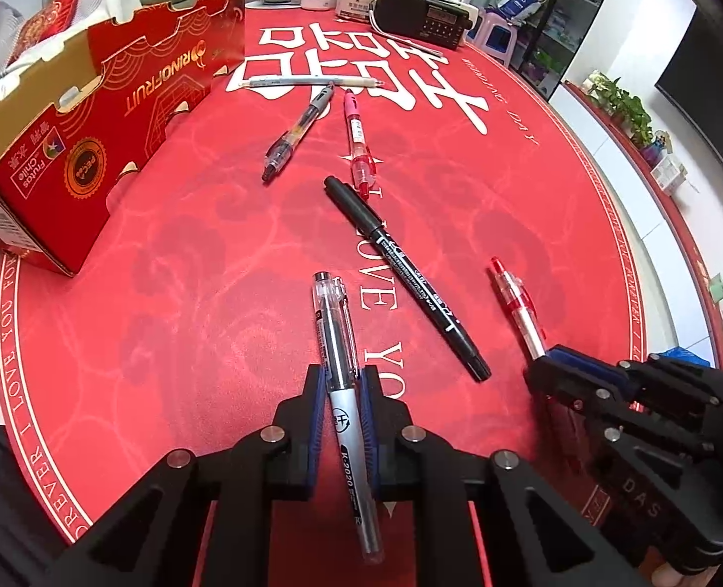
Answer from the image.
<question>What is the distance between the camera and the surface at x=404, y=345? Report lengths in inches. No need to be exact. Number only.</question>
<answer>6</answer>
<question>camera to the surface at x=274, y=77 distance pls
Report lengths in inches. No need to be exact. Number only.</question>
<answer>9</answer>
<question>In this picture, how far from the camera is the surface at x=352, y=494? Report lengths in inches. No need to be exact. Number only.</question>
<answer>4</answer>
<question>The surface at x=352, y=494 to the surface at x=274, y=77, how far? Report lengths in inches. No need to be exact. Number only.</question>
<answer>12</answer>
